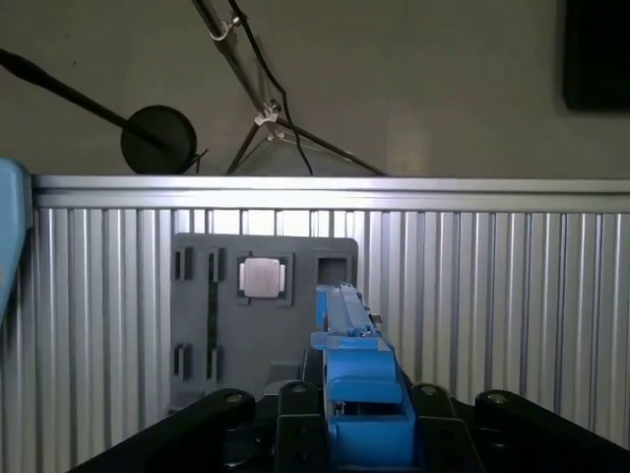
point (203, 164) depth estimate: 4 feet
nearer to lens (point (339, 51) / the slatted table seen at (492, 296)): the slatted table seen at (492, 296)
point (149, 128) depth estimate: 4 feet
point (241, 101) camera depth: 4 feet
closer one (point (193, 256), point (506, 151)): point (193, 256)
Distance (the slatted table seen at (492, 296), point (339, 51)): 3 feet
